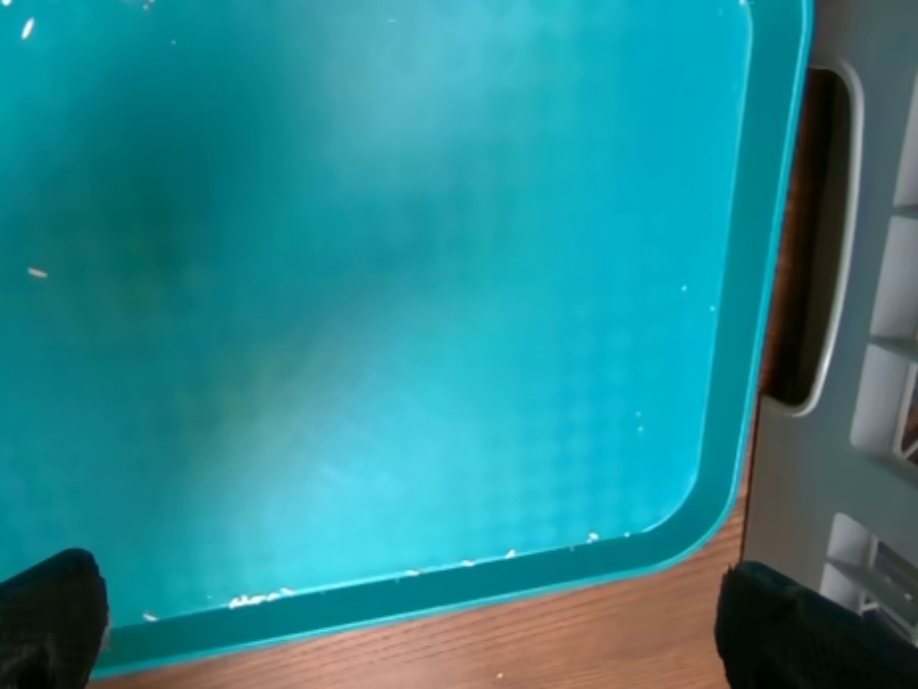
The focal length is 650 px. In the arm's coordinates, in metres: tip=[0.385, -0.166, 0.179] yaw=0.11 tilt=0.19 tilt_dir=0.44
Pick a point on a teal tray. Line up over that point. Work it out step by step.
Teal tray: at (333, 278)
Spot straight below the gripper: (332, 271)
Offset right in the image ≈ 0.001 m
Offset up in the image ≈ -0.003 m
Image right, in the arm's axes = (cos(yaw), sin(yaw)) = (cos(0.11), sin(0.11)) = (0.994, 0.110)
Image up, in the arm's axes = (-sin(yaw), cos(yaw)) = (-0.110, 0.994)
Move = offset right × image right + offset up × image up = 0.001 × (0.994, 0.110) + (-0.003) × (-0.110, 0.994) = (0.001, -0.003) m
Goal = tip + move = (0.385, -0.166) + (0.001, -0.003) = (0.386, -0.169) m
Distance to move = √(0.001² + (-0.003)²) = 0.003 m
Lined up to begin with (within 0.02 m)? 0.003 < 0.02, so yes
